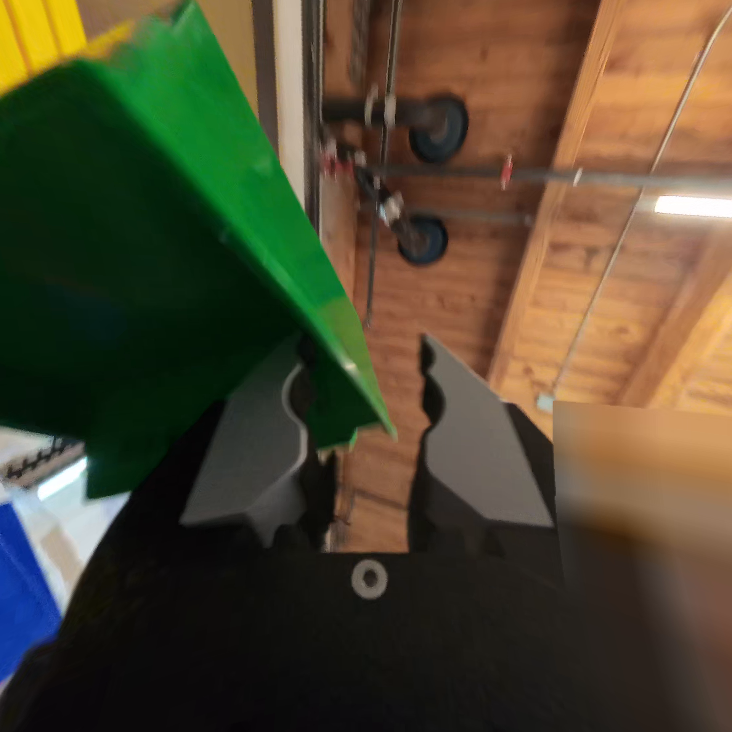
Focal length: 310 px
<question>From where the camera stands, is the spot at pixel (647,356) or the spot at pixel (284,88) closer? Tell me briefly.</question>
<answer>The spot at pixel (284,88).</answer>
<question>What's the depth to the spot at pixel (501,416)? A rough figure will do. Tell me briefly.</question>
<answer>Close to 9 cm.</answer>
<question>Does the spot at pixel (703,301) lie farther from the camera than the spot at pixel (426,469)? Write 1 for yes and 0 for no.</question>
<answer>1</answer>
<question>Would you say the spot at pixel (20,529) sits under 90 cm away from the camera? Write 1 for yes and 0 for no.</question>
<answer>1</answer>
<question>What is the distance between the spot at pixel (20,529) and the spot at pixel (331,20), measured point to point? A rough figure will do. Tell me briefly.</question>
<answer>About 225 cm, straight-line.</answer>
<question>Would you say the spot at pixel (331,20) lies more than 80 cm from where the camera is? Write 1 for yes and 0 for no.</question>
<answer>1</answer>
<question>How distant is the spot at pixel (284,88) from the spot at pixel (501,416)? A rough figure will do. Tell me briefly.</question>
<answer>Around 191 cm, point to point.</answer>
